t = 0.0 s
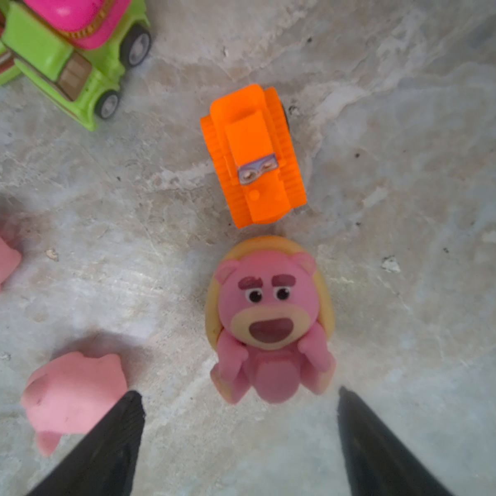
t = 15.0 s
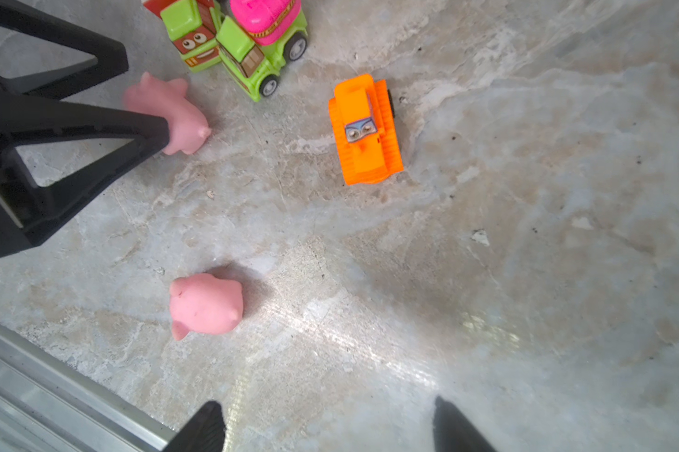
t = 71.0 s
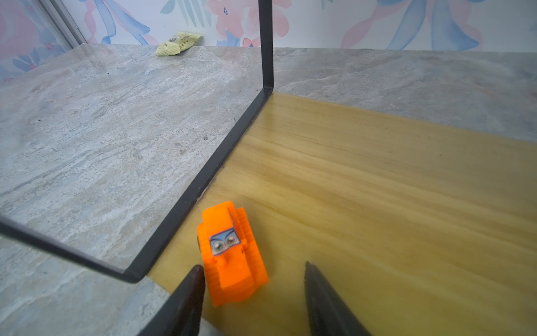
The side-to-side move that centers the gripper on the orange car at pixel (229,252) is 0.011m to the left.
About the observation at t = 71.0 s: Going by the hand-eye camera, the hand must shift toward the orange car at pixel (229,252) up.
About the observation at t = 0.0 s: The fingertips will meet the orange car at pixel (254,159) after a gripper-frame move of 0.006m to the right, 0.072m up and 0.023m forward.
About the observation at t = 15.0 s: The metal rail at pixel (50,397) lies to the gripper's left.
